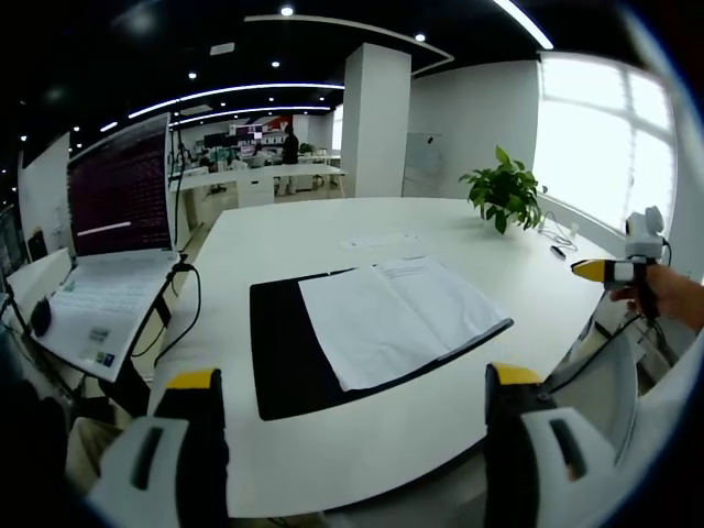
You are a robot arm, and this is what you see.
line length the folder at x=374, y=320 to the surface at x=350, y=74: 137in
farthest of the folder at x=374, y=320 and the surface at x=252, y=230: the surface at x=252, y=230
the surface at x=406, y=444 distance from lens: 8in
the surface at x=277, y=85 depth (from camera): 143in
the surface at x=350, y=74 rearward offset from the surface at x=321, y=298: 79in
